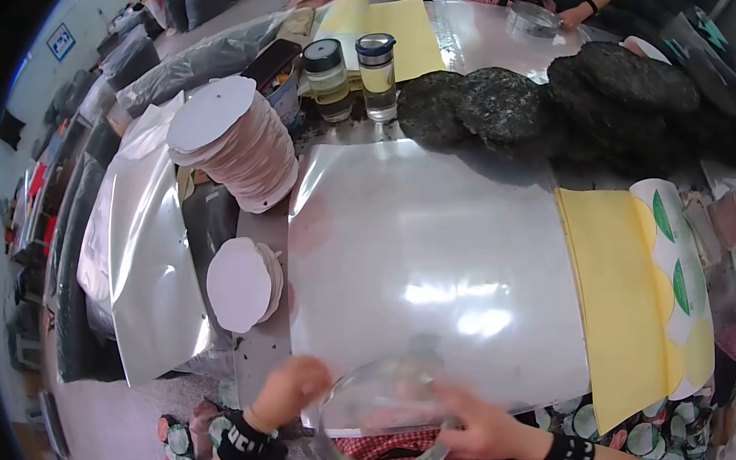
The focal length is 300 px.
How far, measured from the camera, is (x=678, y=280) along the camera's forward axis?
0.33 metres

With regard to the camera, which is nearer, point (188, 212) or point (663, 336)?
point (663, 336)

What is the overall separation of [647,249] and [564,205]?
0.21m

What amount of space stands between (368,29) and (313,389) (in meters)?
0.97

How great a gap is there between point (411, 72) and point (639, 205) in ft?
2.31

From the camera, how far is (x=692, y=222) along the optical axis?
14.21 inches

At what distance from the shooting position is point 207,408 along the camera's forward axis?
1.23 meters

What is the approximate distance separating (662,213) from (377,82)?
2.107ft

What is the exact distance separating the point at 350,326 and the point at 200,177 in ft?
1.66

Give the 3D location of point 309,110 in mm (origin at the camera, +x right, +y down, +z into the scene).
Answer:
(-153, -291, 679)

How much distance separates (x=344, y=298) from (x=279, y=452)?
1.08 meters

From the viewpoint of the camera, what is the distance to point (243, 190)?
515mm

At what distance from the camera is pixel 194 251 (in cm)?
57.0

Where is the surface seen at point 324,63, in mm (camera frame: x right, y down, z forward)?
(-97, -312, 495)

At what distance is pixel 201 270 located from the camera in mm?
555

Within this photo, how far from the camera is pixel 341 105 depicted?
25.35 inches

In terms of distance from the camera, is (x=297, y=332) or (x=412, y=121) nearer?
(x=297, y=332)

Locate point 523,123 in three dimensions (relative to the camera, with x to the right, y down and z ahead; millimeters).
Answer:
(282, -211, 477)

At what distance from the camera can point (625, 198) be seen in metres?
0.45

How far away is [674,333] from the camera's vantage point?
314mm
